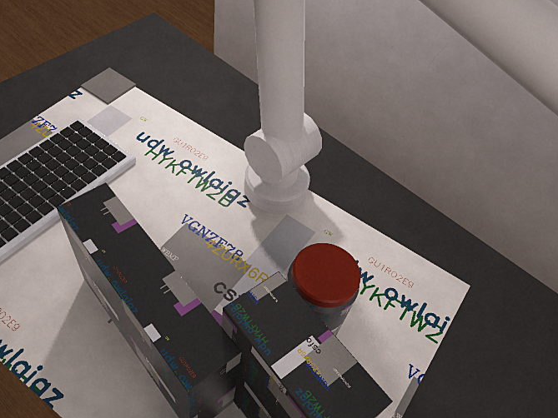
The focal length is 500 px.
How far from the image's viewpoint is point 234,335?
44.5 centimetres

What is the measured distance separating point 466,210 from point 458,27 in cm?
63.2

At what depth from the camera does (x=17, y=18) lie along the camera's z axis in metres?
2.070

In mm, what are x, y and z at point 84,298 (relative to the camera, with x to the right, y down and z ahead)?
(-246, 113, 627)

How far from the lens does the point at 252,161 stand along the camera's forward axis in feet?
2.288

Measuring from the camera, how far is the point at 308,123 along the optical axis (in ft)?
2.228

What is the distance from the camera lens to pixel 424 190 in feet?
3.388

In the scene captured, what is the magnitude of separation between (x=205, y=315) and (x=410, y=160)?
0.667m

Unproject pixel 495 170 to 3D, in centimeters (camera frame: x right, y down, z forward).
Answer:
(37.4, -6.7, 89.3)

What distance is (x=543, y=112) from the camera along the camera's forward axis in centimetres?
78.0

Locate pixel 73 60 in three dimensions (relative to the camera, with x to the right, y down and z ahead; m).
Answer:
(-0.371, -0.269, 0.895)

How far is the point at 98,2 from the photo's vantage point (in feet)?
7.218

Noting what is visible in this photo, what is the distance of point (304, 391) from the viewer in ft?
1.313

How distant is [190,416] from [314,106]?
0.778 metres

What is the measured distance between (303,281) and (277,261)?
0.176 metres

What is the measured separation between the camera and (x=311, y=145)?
68.0 centimetres

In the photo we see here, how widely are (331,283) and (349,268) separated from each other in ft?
0.091
